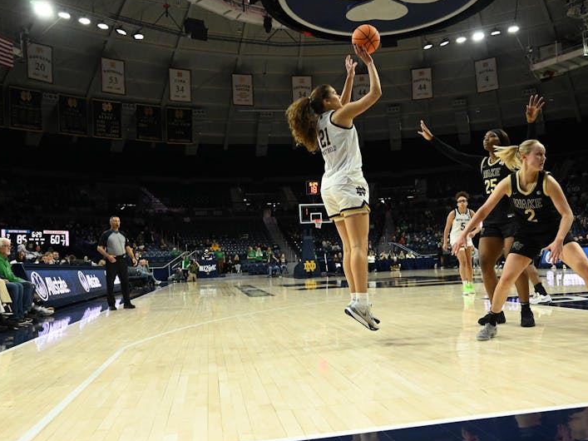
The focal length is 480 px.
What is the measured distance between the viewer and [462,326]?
451cm

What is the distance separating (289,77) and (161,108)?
6951 mm

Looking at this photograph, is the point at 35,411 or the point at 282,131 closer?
the point at 35,411

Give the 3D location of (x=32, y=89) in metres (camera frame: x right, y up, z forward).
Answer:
(-11.81, 5.91, 23.14)

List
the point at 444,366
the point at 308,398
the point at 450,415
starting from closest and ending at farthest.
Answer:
the point at 450,415 < the point at 308,398 < the point at 444,366

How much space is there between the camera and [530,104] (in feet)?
14.9

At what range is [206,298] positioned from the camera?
10.6m

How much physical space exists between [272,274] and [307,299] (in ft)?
50.0

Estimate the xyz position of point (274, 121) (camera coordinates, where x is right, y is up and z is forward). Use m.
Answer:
(-1.11, 6.03, 29.80)

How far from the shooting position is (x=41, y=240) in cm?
2651

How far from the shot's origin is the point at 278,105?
89.7ft

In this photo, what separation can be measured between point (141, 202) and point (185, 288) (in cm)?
1835

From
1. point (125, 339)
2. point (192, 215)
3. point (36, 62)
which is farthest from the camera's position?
point (192, 215)

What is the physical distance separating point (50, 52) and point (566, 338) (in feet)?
73.5

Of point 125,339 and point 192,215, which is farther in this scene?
point 192,215

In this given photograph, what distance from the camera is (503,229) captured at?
4.94m

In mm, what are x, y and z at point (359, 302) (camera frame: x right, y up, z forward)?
(554, -688, 3977)

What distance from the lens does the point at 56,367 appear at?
359cm

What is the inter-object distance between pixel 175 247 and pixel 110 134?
1017 centimetres

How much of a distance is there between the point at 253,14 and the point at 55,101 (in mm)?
11883

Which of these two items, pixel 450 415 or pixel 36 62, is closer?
pixel 450 415

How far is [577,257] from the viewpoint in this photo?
365 centimetres

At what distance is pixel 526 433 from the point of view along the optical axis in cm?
162
